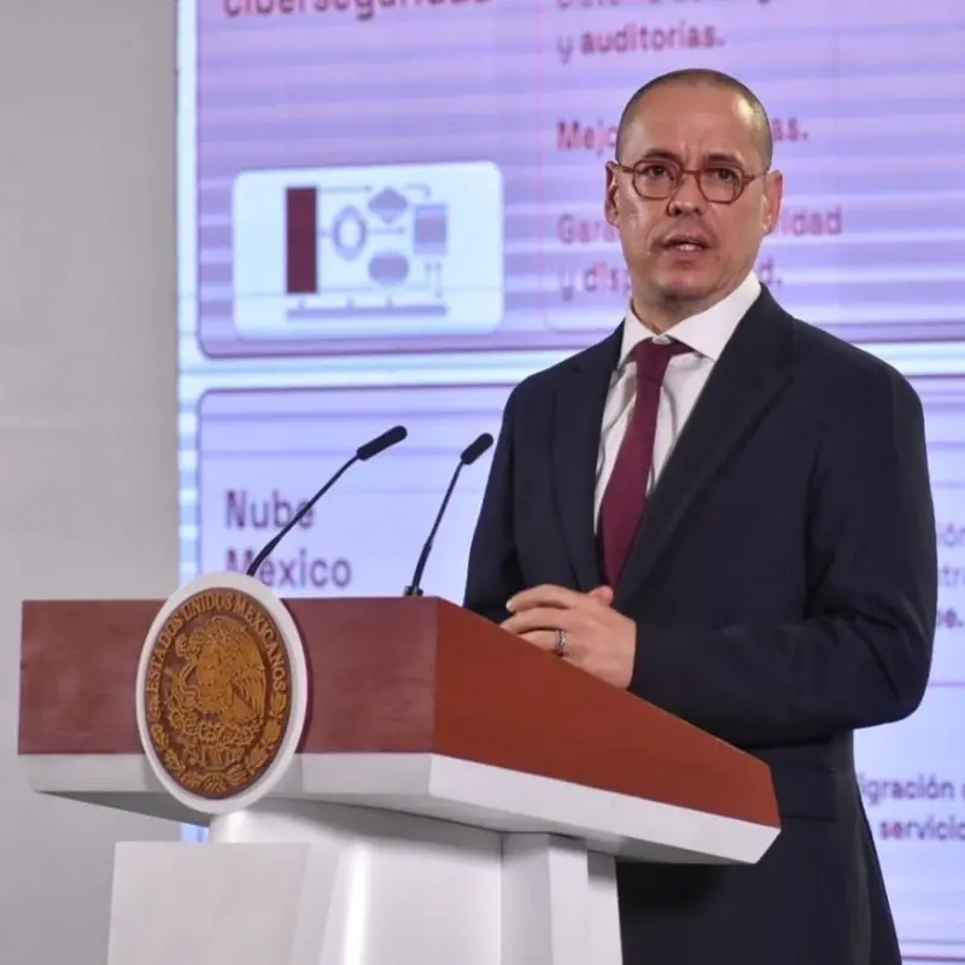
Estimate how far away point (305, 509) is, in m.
5.150
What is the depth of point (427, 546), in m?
5.192
